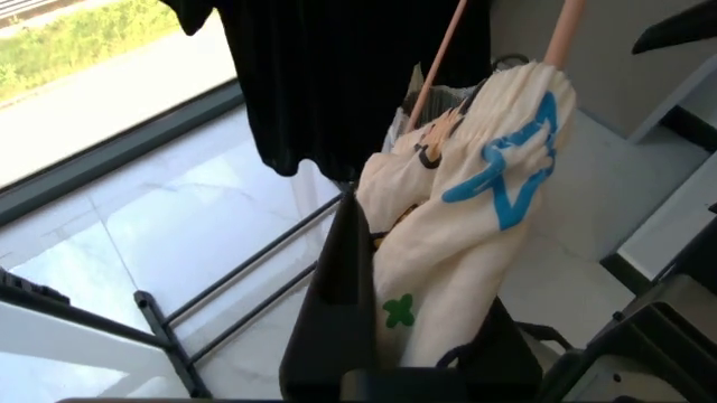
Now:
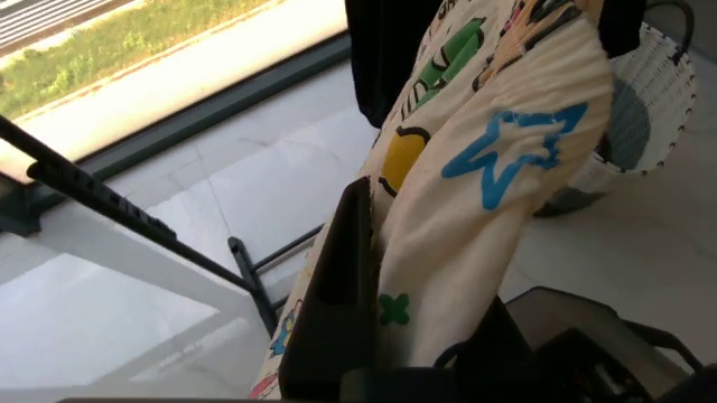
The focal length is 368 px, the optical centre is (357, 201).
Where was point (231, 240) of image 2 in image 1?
[137, 294]
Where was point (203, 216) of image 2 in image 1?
[102, 272]
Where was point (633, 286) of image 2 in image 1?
[522, 288]
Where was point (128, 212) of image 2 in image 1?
[6, 284]
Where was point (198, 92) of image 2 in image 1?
[90, 137]
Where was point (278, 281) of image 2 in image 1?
[195, 331]
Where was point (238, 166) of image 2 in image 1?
[140, 213]
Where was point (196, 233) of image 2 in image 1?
[95, 290]
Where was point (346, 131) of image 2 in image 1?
[256, 170]
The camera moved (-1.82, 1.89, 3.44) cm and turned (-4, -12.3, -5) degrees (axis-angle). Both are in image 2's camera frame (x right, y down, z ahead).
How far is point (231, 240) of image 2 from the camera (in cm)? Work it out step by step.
Same point in image 1: (137, 294)
Lens distortion: small
Corrected for the turn = (137, 294) rotated by (4, 12.3, 5) degrees = (230, 245)
Disparity in y = 245 − 240 = 5 px, too small to triangulate
Estimated depth ≈ 87.4 cm
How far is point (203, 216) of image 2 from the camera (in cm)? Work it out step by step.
Same point in image 1: (102, 272)
Lens distortion: small
Corrected for the turn = (102, 272) rotated by (4, 12.3, 5) degrees = (203, 223)
Disparity in y = 223 − 216 = 7 px, too small to triangulate
Estimated depth ≈ 91.7 cm
